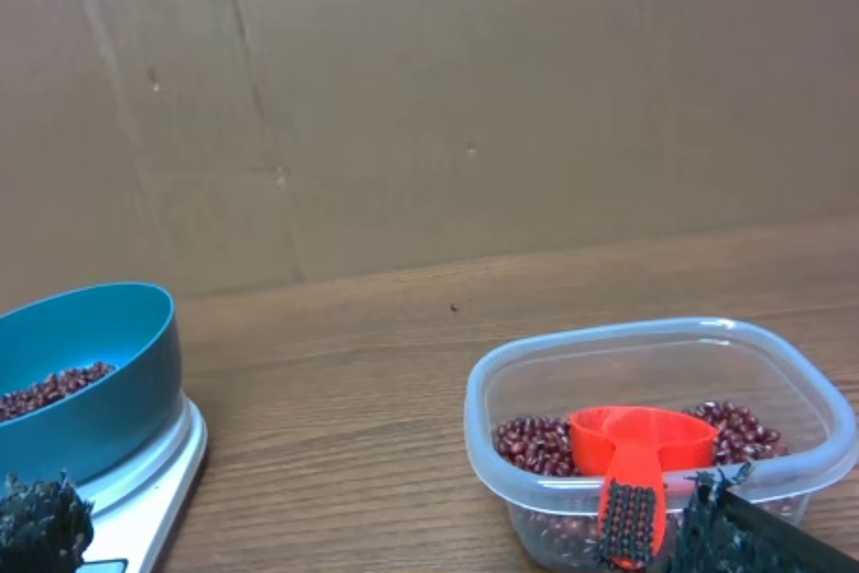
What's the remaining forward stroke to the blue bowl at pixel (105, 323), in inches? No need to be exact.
13 inches
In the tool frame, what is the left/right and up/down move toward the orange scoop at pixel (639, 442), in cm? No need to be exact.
right: 10 centimeters, down: 9 centimeters
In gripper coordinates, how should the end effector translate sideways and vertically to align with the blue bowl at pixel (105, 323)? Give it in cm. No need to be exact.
left: 21 centimeters, down: 13 centimeters
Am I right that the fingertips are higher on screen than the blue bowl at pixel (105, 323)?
no
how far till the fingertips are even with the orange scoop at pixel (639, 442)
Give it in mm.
133 millimeters
